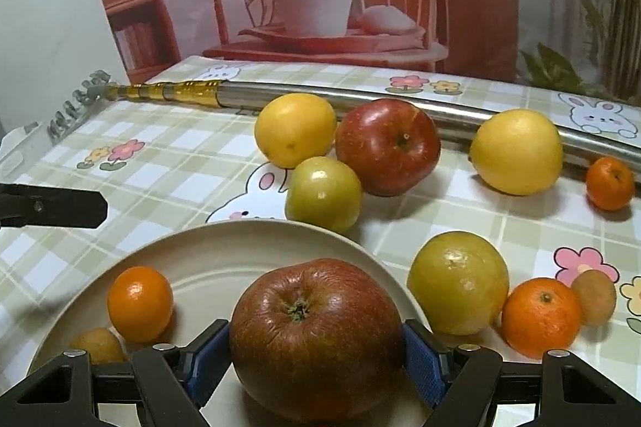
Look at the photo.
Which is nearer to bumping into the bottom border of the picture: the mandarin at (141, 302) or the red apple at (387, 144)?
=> the mandarin
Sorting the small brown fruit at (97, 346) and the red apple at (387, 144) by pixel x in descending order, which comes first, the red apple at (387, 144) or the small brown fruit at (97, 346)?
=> the red apple
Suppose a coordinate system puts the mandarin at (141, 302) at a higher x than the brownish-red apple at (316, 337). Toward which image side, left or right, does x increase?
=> left
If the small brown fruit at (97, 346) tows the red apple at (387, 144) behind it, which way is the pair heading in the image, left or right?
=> left
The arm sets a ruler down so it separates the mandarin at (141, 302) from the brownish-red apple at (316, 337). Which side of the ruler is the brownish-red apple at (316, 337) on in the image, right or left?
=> right
